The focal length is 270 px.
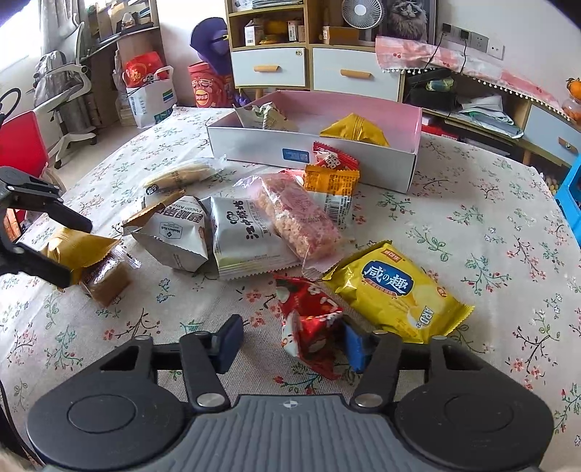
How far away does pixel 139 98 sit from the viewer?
1.282 metres

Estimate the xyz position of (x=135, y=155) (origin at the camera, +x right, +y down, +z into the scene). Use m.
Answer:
(-0.274, -0.177, 0.390)

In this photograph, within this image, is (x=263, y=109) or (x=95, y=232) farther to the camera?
(x=263, y=109)

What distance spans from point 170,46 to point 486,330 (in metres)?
2.087

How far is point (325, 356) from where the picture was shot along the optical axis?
12.3 cm

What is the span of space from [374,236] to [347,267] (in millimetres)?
60

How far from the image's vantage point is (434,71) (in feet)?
2.389

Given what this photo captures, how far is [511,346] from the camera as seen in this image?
0.141 metres

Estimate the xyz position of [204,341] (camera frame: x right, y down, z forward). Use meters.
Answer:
(-0.032, 0.031, 0.093)

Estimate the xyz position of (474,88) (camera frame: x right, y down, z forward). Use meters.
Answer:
(0.735, -0.681, 0.741)

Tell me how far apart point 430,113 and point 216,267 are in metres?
1.071

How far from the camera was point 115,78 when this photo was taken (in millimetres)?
1242

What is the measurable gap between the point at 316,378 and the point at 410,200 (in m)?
0.201

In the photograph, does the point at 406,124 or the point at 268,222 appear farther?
the point at 406,124

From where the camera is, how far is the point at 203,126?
441 mm

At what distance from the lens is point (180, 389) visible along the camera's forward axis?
0.456 feet

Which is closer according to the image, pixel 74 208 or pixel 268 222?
pixel 268 222

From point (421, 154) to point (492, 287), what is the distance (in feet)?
0.738

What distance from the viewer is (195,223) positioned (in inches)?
7.28

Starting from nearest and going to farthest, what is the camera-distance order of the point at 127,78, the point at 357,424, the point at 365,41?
the point at 357,424, the point at 365,41, the point at 127,78

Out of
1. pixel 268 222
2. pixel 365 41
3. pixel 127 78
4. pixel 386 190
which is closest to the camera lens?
pixel 268 222

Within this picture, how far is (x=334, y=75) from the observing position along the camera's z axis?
0.918 metres

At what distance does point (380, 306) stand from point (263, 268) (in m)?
0.083
